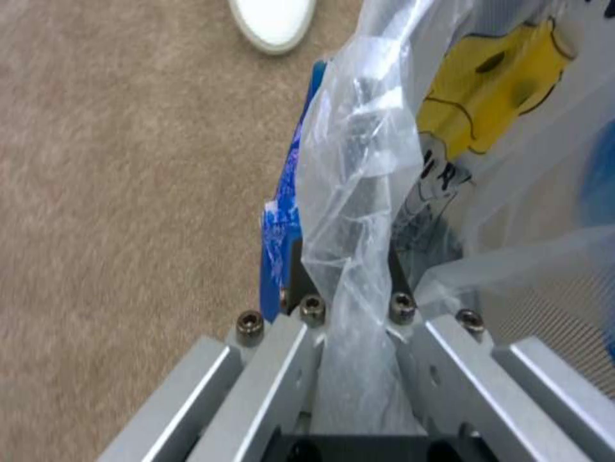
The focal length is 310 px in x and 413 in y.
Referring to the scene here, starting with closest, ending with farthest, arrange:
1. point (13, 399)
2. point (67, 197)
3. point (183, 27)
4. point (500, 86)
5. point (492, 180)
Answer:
point (500, 86) → point (492, 180) → point (13, 399) → point (67, 197) → point (183, 27)

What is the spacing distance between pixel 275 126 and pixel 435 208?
0.218m

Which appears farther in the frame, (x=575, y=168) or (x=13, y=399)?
(x=13, y=399)

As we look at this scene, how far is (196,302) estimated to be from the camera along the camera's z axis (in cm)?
33.6

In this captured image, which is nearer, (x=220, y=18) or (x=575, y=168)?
(x=575, y=168)

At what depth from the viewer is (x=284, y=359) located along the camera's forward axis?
0.256 ft

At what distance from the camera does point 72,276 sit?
33.1 cm

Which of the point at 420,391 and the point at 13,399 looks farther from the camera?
the point at 13,399

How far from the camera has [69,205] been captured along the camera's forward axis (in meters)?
0.349

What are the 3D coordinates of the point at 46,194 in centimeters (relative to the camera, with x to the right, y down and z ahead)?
(-29.7, -3.2, 34.9)

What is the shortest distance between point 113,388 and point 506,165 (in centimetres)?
38.3

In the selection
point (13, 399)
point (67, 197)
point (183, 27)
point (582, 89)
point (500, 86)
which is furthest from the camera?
point (183, 27)

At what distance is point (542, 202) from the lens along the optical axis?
0.679 feet

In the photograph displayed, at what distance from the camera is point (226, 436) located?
60mm

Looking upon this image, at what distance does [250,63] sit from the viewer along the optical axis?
0.410 meters

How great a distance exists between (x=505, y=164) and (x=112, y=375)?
38.2cm

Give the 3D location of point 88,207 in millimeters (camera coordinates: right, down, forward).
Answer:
(-248, -21, 350)

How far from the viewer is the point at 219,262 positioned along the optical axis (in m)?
0.348

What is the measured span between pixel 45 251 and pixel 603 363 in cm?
48.8

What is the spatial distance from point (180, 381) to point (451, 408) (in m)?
0.068

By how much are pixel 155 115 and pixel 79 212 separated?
12.1 centimetres

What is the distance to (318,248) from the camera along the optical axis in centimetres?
10.9

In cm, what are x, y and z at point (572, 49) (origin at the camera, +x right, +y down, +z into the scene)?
(14.2, -7.2, 16.1)
